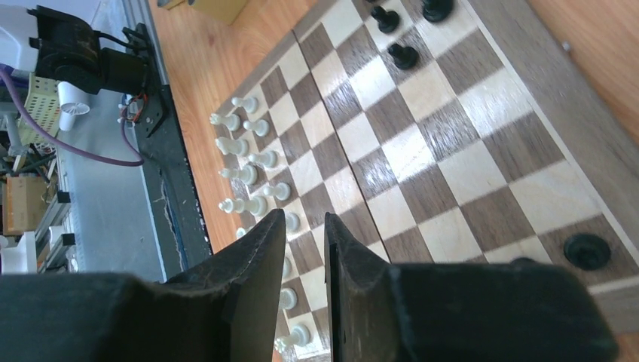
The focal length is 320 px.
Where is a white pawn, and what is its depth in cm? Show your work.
Pixel: (249, 103)
Endpoints: (233, 105), (258, 105)
Apparent size = 258 - 233 = 25 px
Actual size ≈ 2.3 cm
Depth = focal length * actual size / apparent size = 320 * 2.3 / 25 = 29.4 cm
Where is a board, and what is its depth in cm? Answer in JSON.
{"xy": [422, 151], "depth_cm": 21.4}
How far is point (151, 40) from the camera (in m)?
0.53
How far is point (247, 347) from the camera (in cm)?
7.9
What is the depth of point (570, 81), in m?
0.17
